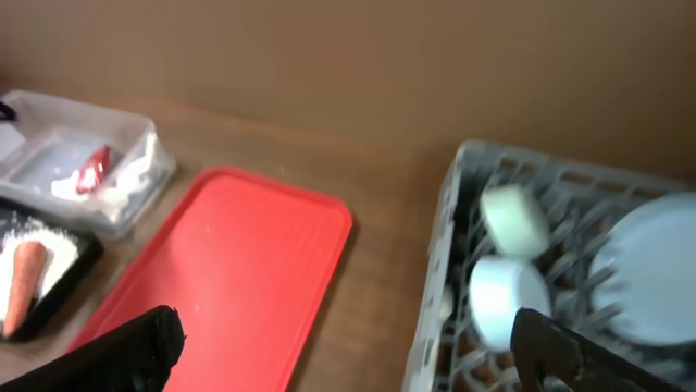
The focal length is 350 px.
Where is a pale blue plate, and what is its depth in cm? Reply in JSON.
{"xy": [653, 267], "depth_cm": 45.9}
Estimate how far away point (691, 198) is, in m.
0.442
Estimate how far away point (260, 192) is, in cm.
63.8
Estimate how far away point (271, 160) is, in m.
0.687
